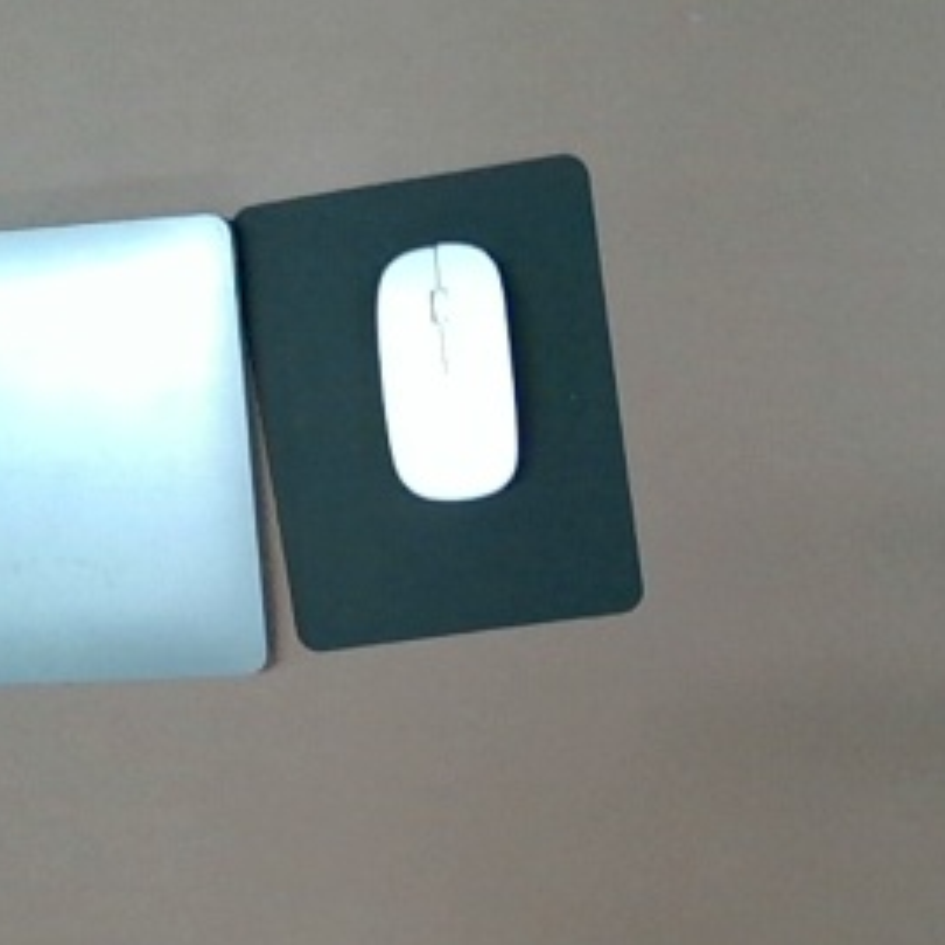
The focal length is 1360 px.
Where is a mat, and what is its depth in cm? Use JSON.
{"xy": [547, 540], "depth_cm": 62.8}
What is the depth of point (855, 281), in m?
0.602
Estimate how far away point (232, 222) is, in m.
0.618
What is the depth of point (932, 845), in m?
0.636
